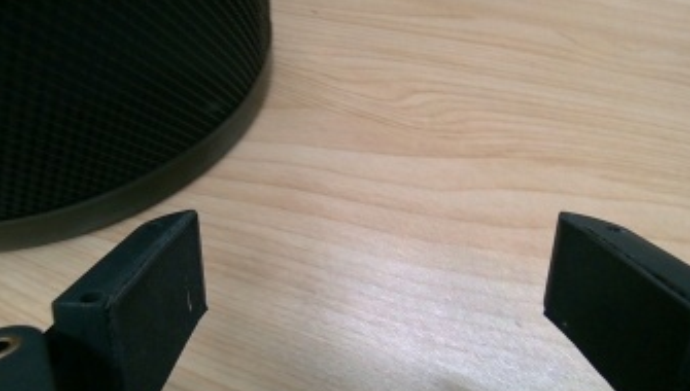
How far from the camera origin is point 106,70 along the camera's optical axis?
11.6cm

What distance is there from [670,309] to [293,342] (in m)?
0.091

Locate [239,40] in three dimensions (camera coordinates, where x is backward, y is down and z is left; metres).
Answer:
(-0.155, -0.054, 0.036)

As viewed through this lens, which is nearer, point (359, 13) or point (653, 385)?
point (653, 385)

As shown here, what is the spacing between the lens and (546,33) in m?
0.225

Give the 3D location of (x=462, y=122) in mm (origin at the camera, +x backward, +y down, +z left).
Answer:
(-184, -30, -48)

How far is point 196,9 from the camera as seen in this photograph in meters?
0.131

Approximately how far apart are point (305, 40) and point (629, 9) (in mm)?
174

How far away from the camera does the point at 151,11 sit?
0.118m

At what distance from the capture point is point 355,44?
8.53 inches

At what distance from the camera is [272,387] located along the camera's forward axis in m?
0.119

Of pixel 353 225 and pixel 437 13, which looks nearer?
pixel 353 225

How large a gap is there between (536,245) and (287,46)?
0.143 metres

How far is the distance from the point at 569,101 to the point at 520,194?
61mm

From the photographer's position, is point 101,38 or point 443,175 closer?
point 101,38

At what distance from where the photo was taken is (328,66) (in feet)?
0.675

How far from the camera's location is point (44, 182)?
125mm

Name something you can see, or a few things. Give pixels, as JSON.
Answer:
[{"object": "mesh bin", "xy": [64, 81]}]
